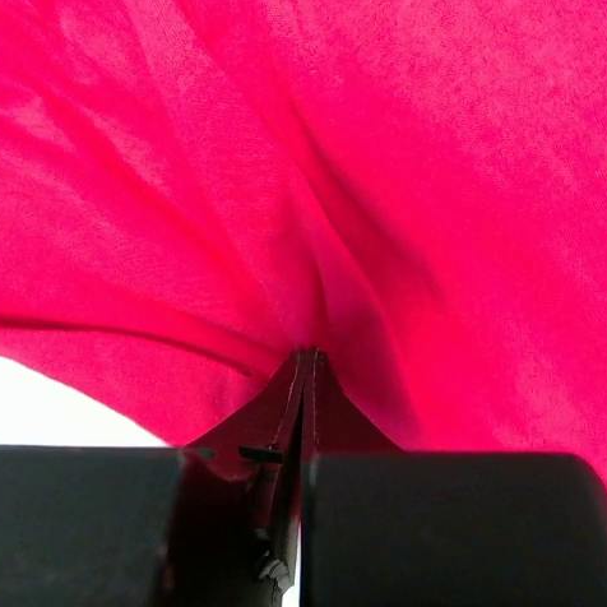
the red fabric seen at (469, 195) distance to camera: 0.137 metres
the red fabric lateral offset relative to the gripper: 0.045 metres right
